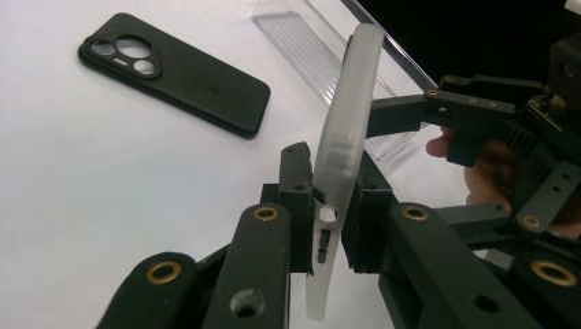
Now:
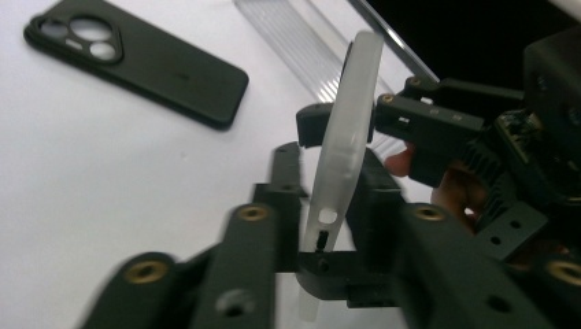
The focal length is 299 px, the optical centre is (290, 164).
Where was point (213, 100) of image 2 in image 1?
[240, 111]
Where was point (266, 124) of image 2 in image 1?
[287, 132]
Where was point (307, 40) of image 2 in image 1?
[320, 54]
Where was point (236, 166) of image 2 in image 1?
[263, 170]
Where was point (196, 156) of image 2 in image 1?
[228, 162]
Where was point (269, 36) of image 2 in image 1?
[285, 50]
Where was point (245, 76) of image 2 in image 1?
[267, 88]
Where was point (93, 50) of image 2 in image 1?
[137, 66]
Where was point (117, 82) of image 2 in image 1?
[157, 95]
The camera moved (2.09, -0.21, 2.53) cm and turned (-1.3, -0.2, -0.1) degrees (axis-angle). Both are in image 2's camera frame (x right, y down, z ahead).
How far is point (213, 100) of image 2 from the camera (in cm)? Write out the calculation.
Match in image 1: (240, 111)
Lens distortion: small
Corrected for the turn = (240, 111) rotated by (1.3, 0.2, 0.1) degrees = (241, 104)
Shift in x = 241 − 213 = 28 px
Pixels from centre = 241 − 290 = -49 px
Depth = (focal length × move right − pixels from centre × move ahead) / shift = (299 × 2.09 − (-49) × 2.53) / 28 = (624.91 − (-123.97)) / 28 = 748.88 / 28 = 26.7 cm
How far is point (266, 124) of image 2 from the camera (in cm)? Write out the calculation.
Match in image 1: (287, 132)
Lens distortion: small
Corrected for the turn = (287, 132) rotated by (1.3, 0.2, 0.1) degrees = (288, 125)
Shift in x = 288 − 266 = 22 px
Pixels from centre = 288 − 290 = -2 px
Depth = (focal length × move right − pixels from centre × move ahead) / shift = (299 × 2.09 − (-2) × 2.53) / 22 = (624.91 − (-5.06)) / 22 = 629.97 / 22 = 28.6 cm
